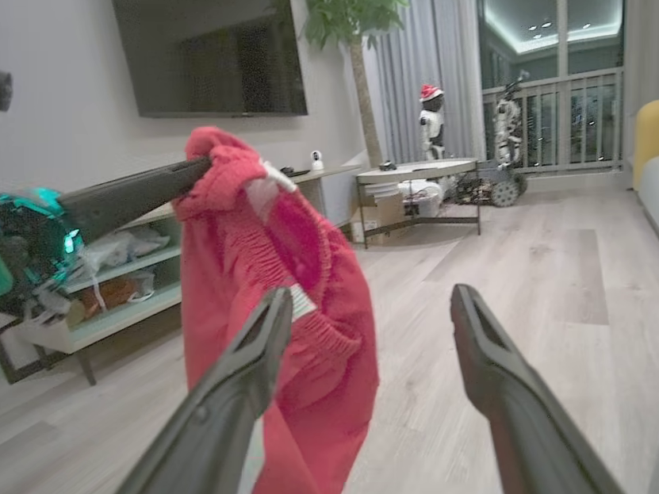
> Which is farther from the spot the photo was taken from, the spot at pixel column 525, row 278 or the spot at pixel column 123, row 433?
The spot at pixel column 525, row 278
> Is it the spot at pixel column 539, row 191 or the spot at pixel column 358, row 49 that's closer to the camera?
The spot at pixel column 358, row 49
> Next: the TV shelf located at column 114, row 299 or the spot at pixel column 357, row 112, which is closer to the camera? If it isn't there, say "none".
The TV shelf located at column 114, row 299
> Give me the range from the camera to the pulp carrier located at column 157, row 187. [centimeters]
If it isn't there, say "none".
none
